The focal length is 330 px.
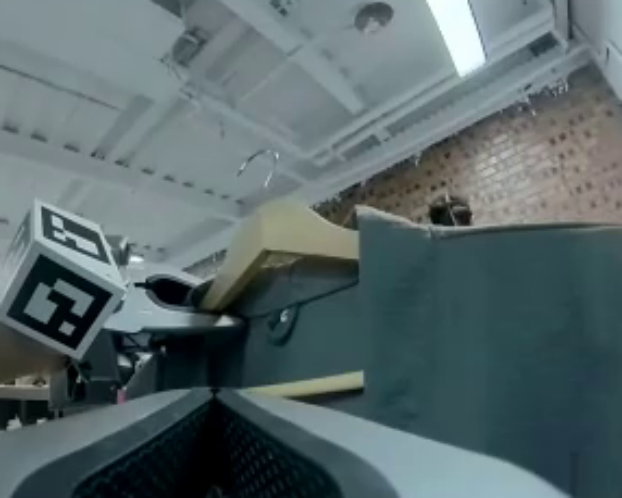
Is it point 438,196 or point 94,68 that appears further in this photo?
point 438,196

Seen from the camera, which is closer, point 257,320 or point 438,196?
point 257,320

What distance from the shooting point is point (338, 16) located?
173.4cm

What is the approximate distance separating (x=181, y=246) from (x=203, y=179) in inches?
56.32

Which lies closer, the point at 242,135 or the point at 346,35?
the point at 346,35

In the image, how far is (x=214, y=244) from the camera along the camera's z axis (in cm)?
374.6

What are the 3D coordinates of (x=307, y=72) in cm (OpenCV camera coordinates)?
(2.1, -116.6, 205.4)

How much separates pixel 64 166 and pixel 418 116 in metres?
2.849

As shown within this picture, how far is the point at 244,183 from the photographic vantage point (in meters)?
3.298

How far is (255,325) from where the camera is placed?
0.268 metres

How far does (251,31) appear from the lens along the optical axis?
1677 millimetres

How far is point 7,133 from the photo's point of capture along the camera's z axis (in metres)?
1.638

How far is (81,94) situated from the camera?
139.5cm

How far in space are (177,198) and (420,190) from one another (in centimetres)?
216.9

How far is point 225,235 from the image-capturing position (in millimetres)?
3677

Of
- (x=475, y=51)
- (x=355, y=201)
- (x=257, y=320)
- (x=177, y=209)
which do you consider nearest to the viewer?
(x=257, y=320)

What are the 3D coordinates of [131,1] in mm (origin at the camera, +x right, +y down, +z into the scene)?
(-681, -1044, 1012)

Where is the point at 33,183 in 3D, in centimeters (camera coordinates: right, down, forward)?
(-250.2, -60.4, 227.7)

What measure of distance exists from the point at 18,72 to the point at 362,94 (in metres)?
2.290

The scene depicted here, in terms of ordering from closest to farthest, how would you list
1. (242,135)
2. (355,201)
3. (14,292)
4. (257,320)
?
(14,292) < (257,320) < (242,135) < (355,201)

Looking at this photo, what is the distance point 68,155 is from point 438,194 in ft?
9.457

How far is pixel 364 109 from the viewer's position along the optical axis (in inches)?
92.20

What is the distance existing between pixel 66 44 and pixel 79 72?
0.248 meters
